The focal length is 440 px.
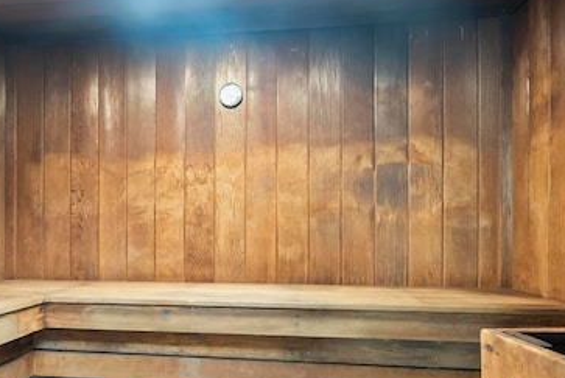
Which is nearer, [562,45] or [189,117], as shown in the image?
[562,45]

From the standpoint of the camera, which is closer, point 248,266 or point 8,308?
point 8,308

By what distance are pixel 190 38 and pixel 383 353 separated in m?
1.73

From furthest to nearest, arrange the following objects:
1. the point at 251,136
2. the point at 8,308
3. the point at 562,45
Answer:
the point at 251,136 → the point at 562,45 → the point at 8,308

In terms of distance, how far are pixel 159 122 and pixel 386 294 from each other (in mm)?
1369

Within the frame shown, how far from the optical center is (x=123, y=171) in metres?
2.18

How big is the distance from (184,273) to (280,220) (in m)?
0.55

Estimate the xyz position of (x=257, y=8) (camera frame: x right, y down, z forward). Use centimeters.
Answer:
(-13, -79, 203)

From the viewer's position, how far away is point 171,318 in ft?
5.20

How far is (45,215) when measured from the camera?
2.16m

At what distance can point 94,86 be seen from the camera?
7.31 ft

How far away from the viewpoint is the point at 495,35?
2.21m

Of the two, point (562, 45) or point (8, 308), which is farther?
point (562, 45)

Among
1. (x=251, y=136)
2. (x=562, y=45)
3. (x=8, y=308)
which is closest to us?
(x=8, y=308)

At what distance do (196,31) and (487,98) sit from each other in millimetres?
1409

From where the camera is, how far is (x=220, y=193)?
216 cm

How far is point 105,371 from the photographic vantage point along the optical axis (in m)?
1.69

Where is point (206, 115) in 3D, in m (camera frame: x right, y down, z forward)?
(-0.40, -0.36, 2.21)

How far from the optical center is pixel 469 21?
2.22 m

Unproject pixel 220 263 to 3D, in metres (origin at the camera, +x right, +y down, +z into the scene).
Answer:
(-0.32, 0.38, 2.12)

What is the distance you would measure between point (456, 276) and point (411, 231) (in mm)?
289

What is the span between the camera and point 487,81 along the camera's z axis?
2196 mm

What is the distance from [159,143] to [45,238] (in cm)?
79
